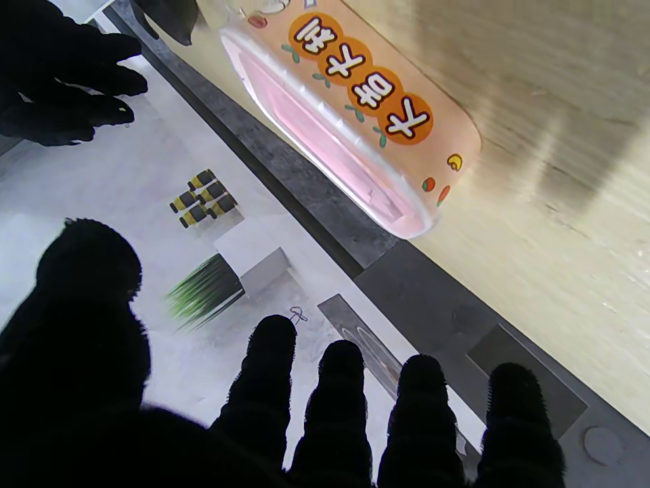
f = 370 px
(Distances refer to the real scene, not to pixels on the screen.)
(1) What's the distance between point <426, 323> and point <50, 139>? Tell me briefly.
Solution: Roughly 17.9 inches.
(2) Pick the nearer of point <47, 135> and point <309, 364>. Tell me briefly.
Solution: It's point <47, 135>.
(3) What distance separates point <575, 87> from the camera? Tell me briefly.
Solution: I'd say 5.4 inches.
